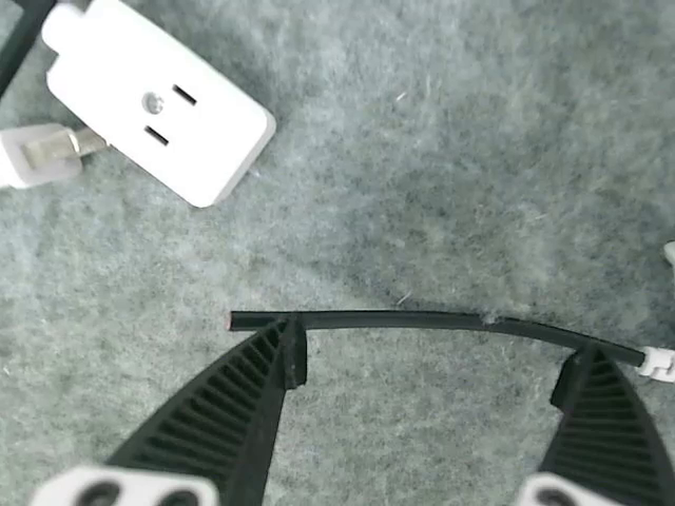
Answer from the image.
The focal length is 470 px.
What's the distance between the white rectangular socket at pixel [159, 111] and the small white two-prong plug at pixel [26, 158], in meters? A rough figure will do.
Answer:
roughly 0.04 m
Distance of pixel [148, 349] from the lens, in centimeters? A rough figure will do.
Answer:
roughly 16 cm
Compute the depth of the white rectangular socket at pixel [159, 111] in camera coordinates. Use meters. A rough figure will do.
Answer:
roughly 0.12 m
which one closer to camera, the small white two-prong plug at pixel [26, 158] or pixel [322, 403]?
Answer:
the small white two-prong plug at pixel [26, 158]
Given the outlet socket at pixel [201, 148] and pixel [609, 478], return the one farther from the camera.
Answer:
the outlet socket at pixel [201, 148]
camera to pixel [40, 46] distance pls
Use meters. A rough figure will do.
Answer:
roughly 0.13 m
